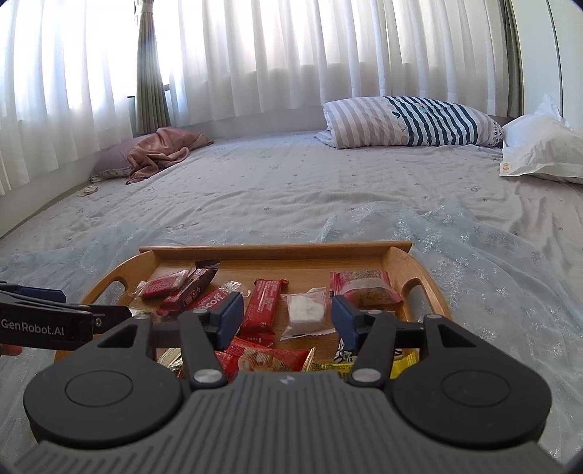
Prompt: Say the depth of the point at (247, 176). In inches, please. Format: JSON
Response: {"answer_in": 29.7}

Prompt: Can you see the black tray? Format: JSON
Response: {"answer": false}

